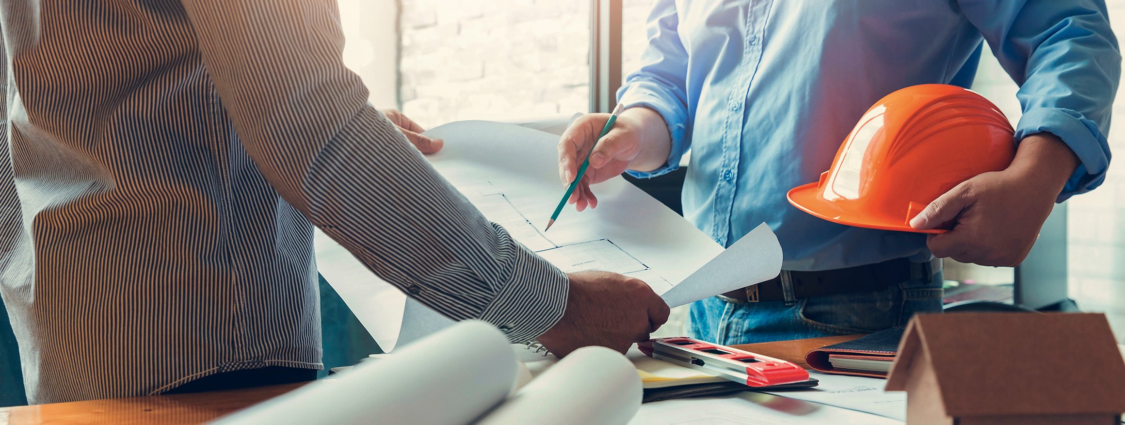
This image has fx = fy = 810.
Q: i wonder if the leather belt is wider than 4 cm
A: no
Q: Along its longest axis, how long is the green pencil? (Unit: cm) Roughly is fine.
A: It's 19 cm long.
